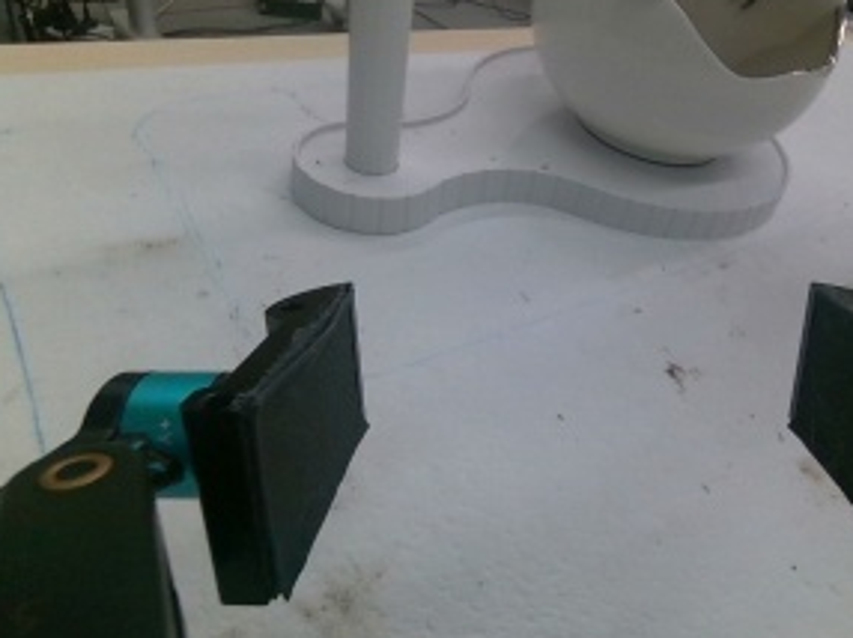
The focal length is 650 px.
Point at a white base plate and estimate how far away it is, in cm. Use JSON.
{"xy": [502, 147], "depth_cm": 27.5}
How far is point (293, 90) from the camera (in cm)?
29.8
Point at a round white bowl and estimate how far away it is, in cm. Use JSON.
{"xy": [651, 87], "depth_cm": 24.9}
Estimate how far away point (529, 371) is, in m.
0.200
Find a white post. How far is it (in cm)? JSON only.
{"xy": [380, 99], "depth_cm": 22.3}
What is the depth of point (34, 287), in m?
0.180
